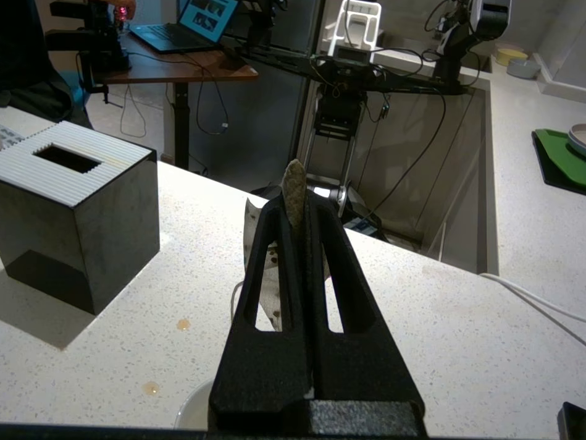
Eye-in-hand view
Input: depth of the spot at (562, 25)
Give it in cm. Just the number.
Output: 150.5
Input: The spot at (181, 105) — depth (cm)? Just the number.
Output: 148.1
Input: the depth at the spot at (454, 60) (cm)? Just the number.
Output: 127.3
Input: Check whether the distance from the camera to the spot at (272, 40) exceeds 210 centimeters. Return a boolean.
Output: False
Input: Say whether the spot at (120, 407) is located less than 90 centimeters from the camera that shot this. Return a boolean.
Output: True
